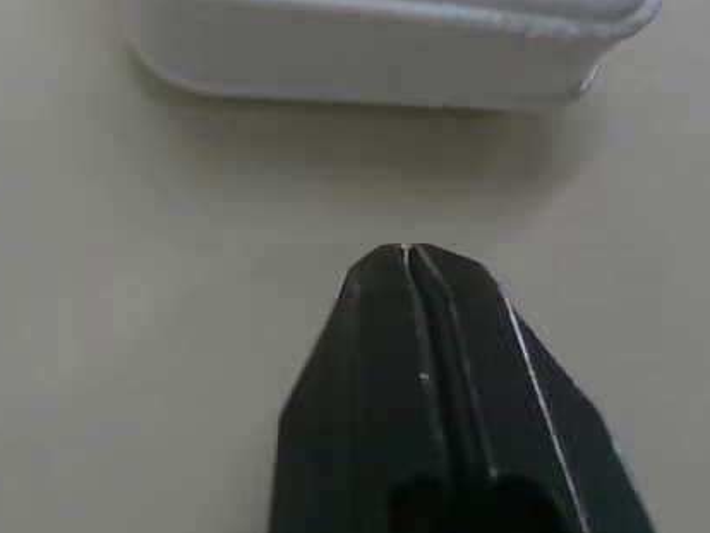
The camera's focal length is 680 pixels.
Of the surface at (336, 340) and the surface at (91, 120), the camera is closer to the surface at (336, 340).
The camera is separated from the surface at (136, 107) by 10.7 cm.
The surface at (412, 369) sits 6.5 cm from the camera.
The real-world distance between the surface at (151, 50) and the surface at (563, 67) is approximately 6.5 cm.
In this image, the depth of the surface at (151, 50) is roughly 10.0 cm.
